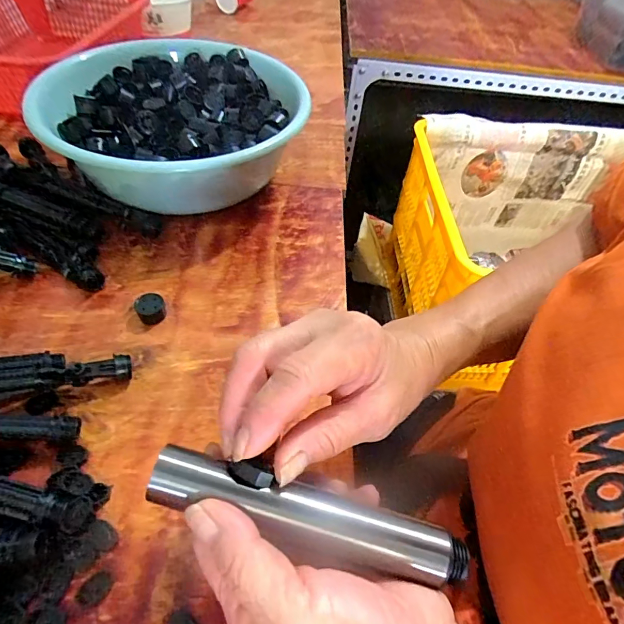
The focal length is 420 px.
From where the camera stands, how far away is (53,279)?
1.342 feet

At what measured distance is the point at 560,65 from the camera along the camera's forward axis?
88.0 cm

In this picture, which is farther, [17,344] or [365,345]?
[17,344]

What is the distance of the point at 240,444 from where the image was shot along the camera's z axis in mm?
188

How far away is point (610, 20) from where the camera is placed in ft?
2.820

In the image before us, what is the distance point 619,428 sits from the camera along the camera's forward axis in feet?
0.539

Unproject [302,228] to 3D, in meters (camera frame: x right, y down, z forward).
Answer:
(-0.011, -0.098, 0.488)

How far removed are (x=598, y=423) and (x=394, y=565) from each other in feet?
0.351

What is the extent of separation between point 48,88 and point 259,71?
0.254m

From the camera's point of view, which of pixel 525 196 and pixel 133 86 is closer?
pixel 133 86

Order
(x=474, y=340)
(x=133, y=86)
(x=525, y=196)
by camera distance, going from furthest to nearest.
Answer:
1. (x=525, y=196)
2. (x=133, y=86)
3. (x=474, y=340)

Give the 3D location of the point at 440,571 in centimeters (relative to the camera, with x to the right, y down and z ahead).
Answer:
(5.8, 11.7, 18.8)

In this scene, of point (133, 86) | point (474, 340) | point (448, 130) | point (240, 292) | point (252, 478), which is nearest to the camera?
point (252, 478)

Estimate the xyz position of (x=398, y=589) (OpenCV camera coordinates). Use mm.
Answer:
(38, 121, 182)

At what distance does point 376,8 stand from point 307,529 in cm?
116.8

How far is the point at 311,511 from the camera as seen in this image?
194 millimetres

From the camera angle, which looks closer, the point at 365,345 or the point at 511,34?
the point at 365,345

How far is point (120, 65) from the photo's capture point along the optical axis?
521 mm

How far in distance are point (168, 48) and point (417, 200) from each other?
0.474 m

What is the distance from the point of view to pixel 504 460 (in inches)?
8.68

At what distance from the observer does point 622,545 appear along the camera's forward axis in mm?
141

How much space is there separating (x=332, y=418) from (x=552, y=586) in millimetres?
109

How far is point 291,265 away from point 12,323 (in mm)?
265
